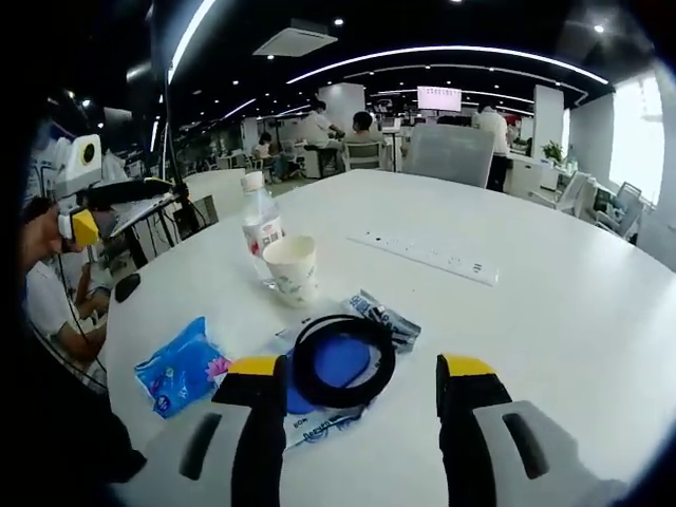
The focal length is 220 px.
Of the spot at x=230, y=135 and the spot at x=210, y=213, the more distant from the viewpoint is the spot at x=230, y=135.
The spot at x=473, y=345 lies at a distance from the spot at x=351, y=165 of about 2.79m.
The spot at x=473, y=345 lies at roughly 0.23m from the camera.
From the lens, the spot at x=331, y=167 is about 3.63m away.
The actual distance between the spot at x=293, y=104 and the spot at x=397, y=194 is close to 6.01m.
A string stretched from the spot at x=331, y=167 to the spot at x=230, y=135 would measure 3.40m.
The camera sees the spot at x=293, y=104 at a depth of 4.81m.
